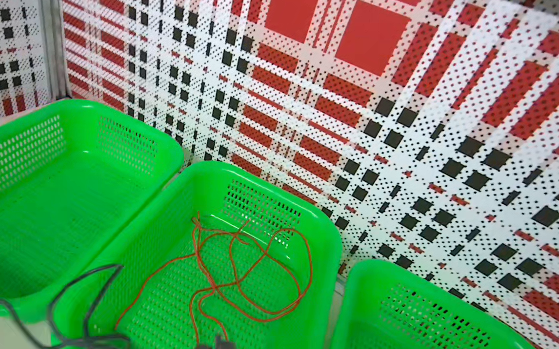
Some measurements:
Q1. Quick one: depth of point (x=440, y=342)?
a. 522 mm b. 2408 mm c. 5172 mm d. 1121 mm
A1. a. 522 mm

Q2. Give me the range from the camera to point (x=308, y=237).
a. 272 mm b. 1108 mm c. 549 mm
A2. c. 549 mm

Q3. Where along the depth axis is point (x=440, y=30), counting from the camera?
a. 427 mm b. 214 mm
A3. a. 427 mm

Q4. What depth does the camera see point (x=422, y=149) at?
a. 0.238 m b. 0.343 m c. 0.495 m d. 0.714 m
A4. c. 0.495 m

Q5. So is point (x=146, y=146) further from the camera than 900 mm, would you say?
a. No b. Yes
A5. a. No

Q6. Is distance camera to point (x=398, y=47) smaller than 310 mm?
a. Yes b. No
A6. b. No

